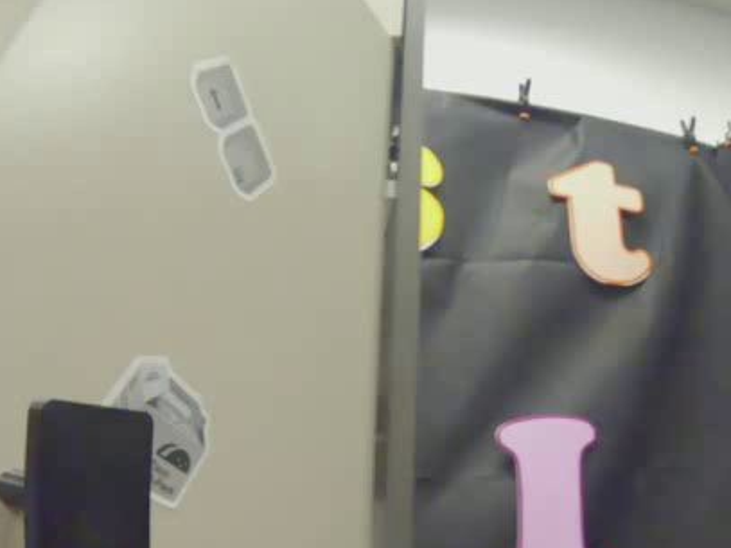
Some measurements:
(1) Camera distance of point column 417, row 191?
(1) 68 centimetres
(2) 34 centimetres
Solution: 2
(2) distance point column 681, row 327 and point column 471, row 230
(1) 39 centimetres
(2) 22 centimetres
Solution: 1
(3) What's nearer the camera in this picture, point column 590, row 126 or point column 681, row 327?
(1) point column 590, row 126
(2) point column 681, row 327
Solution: 2
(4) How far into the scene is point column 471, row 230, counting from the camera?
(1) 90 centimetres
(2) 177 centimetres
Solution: 1
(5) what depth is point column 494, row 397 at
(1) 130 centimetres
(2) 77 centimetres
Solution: 2
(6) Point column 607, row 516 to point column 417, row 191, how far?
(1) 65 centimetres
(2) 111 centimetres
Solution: 1
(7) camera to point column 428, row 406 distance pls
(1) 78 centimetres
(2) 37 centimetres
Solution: 1
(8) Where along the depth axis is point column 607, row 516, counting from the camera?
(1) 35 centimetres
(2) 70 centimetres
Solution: 2
